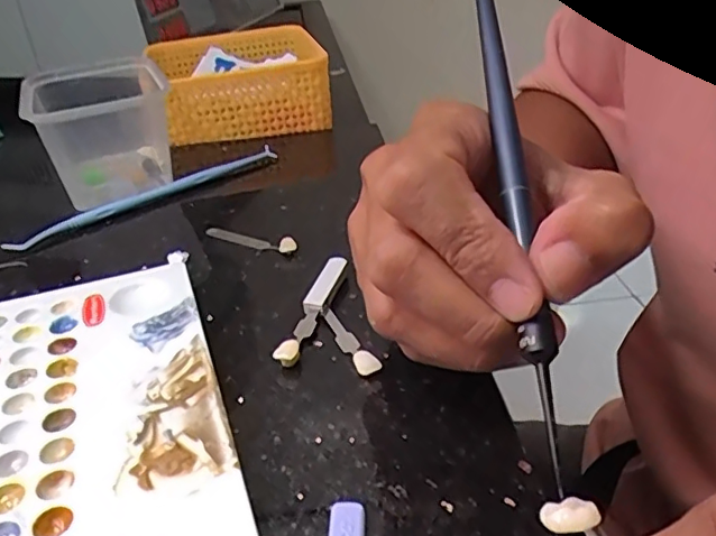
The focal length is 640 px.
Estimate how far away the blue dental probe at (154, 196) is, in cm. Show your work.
Opposite edges: (3, 249), (273, 151)
True span ~ 16.3 cm
Span in pixels = sqrt((273 - 3)**2 + (249 - 151)**2) = 287 px
Distance = focal length * true span / span in pixels = 640 * 16.3 / 287 = 36.3 cm
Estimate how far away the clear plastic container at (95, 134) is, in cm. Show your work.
Opposite edges: (95, 64), (95, 207)
True span ~ 8.7 cm
Span in pixels = 207 - 64 = 143 px
Distance = focal length * true span / span in pixels = 640 * 8.7 / 143 = 38.9 cm
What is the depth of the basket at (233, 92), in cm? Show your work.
Opposite edges: (166, 96), (329, 75)
True span ~ 12.6 cm
Span in pixels = sqrt((329 - 166)**2 + (96 - 75)**2) = 164 px
Distance = focal length * true span / span in pixels = 640 * 12.6 / 164 = 49.2 cm
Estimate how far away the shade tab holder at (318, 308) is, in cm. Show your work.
Opposite edges: (345, 258), (284, 367)
True span ~ 4.9 cm
Span in pixels = sqrt((345 - 284)**2 + (367 - 258)**2) = 125 px
Distance = focal length * true span / span in pixels = 640 * 4.9 / 125 = 25.1 cm
